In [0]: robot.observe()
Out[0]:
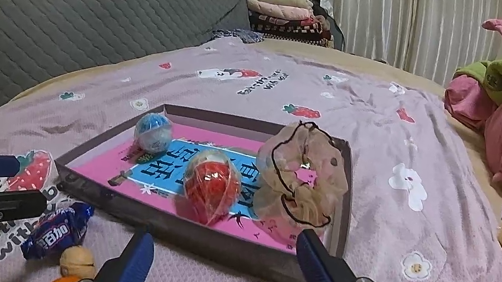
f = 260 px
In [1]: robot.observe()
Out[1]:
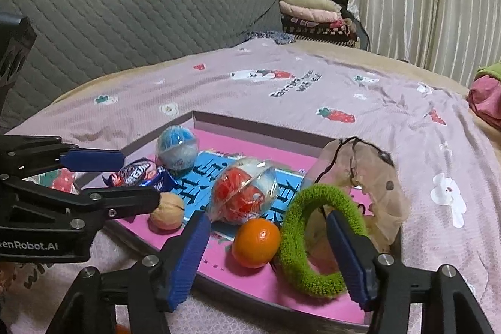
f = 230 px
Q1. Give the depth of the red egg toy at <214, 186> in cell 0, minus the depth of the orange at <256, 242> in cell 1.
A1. 5.9 centimetres.

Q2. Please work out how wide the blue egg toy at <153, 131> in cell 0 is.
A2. 4.7 centimetres.

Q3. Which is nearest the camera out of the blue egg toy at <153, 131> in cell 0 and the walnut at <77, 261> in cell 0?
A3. The walnut.

